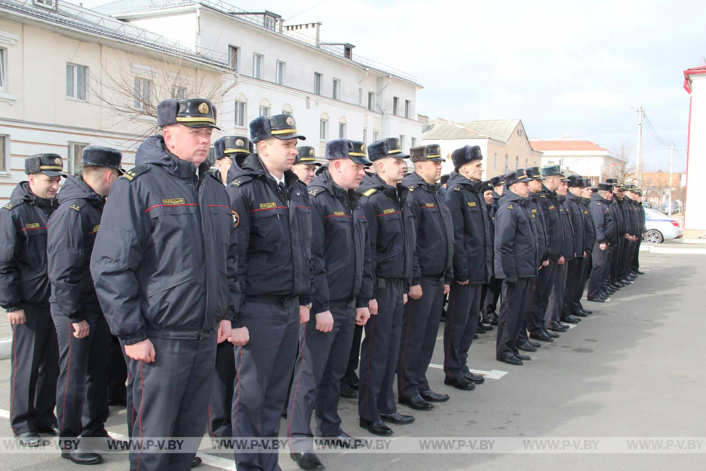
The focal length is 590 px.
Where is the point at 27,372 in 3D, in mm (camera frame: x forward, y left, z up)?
(4695, 2606, -1095)

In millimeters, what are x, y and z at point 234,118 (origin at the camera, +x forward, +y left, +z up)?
(30547, 6167, 6076)

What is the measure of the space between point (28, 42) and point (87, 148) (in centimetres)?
2044

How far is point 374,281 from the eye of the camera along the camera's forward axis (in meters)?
4.96

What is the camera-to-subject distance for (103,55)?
24.0m

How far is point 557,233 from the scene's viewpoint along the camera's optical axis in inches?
346

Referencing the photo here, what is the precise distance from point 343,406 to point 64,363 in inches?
102

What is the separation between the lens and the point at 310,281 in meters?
4.02

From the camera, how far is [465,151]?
6.68 metres

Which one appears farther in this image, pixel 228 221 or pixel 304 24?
pixel 304 24

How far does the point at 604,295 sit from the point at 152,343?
11.7m

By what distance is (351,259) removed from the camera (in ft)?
14.9

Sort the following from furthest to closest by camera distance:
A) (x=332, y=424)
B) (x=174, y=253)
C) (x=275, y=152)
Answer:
(x=332, y=424) → (x=275, y=152) → (x=174, y=253)

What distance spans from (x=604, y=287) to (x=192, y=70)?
844 inches

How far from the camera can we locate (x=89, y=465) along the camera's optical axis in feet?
14.0

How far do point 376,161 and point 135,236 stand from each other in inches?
111

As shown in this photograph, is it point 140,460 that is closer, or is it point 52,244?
point 140,460

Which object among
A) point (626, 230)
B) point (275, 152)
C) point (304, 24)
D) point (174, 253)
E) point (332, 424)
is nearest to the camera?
point (174, 253)

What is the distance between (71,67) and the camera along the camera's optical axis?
23.0m

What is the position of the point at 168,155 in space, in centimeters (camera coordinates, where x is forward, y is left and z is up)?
(320, 100, 44)

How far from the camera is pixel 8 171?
20.7m

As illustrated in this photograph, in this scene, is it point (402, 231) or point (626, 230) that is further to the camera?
point (626, 230)

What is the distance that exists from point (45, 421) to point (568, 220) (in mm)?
7816
